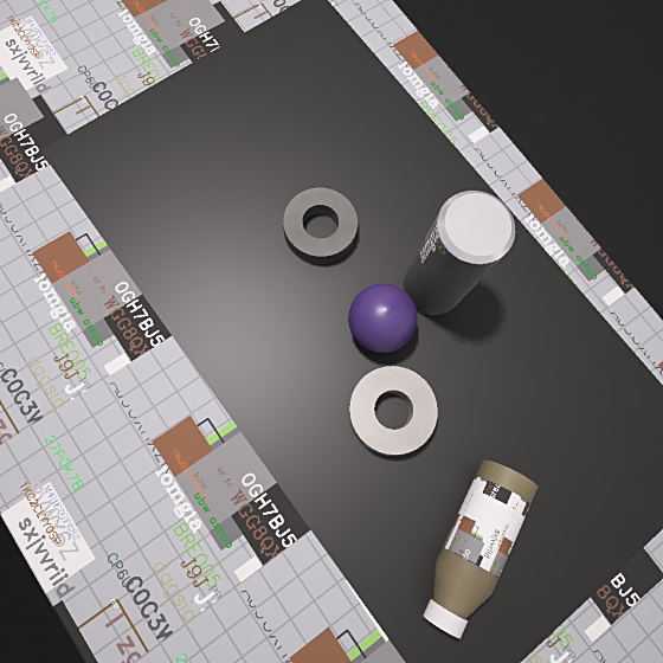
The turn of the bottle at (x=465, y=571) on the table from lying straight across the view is 61 degrees.
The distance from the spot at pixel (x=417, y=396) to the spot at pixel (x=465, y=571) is 134 mm.
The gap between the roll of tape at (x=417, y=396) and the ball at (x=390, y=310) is 12 mm.
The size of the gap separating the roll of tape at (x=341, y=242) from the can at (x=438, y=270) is 54 mm.
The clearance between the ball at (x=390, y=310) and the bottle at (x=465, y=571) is 110 mm.
